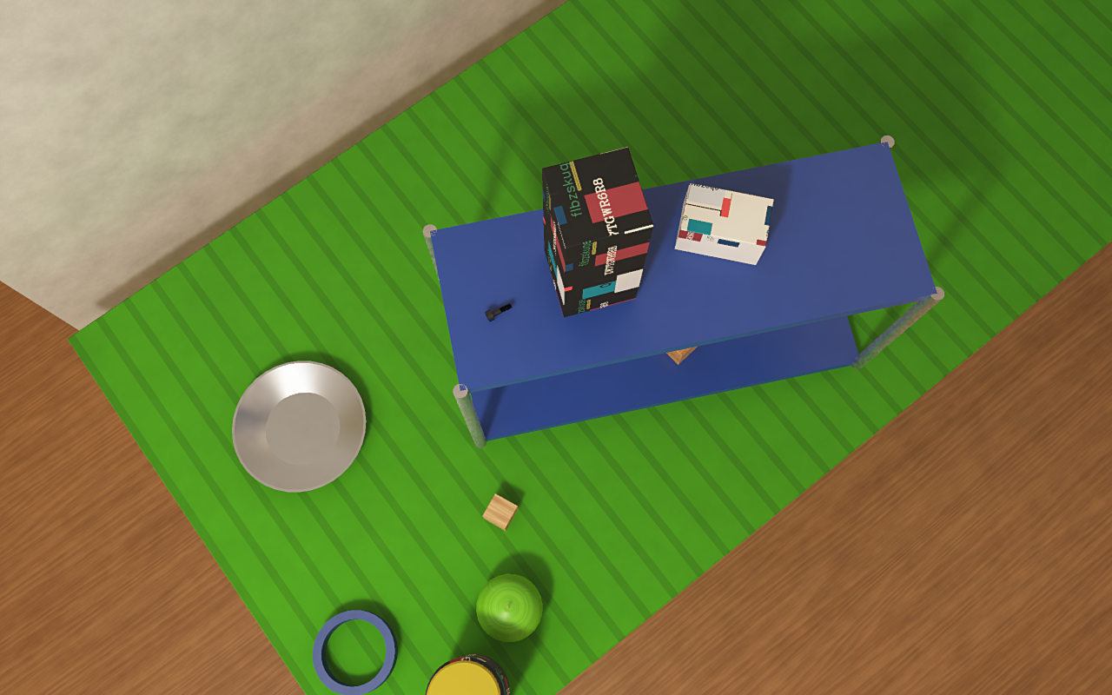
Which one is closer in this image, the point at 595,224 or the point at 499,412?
the point at 595,224

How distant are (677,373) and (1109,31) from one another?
2.642ft

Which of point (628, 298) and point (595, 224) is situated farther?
point (628, 298)

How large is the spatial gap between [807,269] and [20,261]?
3.087ft

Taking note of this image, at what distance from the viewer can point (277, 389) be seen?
4.234 ft

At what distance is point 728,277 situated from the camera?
103.9 centimetres

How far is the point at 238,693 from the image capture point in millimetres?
2091

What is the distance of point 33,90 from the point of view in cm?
104.4

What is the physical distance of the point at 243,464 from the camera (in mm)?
1252

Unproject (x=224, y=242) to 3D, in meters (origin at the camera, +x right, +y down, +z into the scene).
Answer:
(-0.441, -0.139, 1.354)

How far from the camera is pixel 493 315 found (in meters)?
1.020

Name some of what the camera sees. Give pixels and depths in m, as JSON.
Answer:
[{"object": "block", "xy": [500, 512], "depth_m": 1.228}]

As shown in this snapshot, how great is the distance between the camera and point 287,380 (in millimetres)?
1291

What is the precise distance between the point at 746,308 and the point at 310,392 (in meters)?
0.579

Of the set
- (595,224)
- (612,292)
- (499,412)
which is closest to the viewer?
(595,224)

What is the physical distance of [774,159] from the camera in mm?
1387

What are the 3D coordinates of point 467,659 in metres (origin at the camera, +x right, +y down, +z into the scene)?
(-0.094, 0.333, 1.085)

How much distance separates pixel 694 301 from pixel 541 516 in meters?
0.376
